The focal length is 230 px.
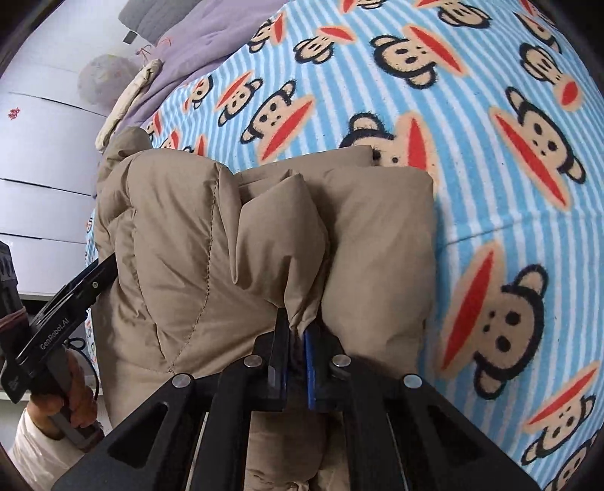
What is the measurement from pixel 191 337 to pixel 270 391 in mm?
81

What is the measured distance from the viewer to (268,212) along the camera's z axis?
0.334 feet

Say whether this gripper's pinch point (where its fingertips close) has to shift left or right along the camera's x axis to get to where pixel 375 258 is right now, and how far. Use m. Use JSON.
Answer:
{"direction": "right", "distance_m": 0.034}

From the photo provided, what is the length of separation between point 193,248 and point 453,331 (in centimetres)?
15.7

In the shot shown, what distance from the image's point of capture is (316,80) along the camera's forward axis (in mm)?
162

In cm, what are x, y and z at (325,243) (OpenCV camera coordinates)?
(1.5, -0.7, 11.4)

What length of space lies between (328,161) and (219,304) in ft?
0.356

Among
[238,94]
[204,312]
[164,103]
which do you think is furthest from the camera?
[164,103]

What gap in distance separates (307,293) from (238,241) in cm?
4.1

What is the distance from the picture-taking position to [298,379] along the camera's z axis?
0.313 ft

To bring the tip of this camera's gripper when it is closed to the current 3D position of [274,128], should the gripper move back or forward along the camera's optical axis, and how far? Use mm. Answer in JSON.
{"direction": "forward", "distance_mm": 55}

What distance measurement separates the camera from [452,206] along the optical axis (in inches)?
4.23

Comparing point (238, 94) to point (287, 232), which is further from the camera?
point (238, 94)

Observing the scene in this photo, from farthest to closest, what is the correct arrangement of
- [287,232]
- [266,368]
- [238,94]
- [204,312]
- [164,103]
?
[164,103], [238,94], [204,312], [287,232], [266,368]

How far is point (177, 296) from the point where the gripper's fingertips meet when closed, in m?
0.076

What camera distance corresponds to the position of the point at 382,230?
10.1cm

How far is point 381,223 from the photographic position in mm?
102

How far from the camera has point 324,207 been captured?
0.120 m

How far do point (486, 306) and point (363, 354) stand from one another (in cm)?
7.8

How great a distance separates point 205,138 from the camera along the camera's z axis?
262 millimetres

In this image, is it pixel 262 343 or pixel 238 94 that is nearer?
pixel 262 343

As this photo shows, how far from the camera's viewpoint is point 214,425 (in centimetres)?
4.8

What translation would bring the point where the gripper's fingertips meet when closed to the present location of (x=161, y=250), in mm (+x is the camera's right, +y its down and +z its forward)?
(-89, -42, 4)

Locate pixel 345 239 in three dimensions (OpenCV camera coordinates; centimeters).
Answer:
(2.4, -0.9, 11.0)

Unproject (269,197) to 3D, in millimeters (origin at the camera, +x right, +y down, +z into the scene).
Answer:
(-12, -28, 103)

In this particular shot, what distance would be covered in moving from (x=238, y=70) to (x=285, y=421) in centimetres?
38.2
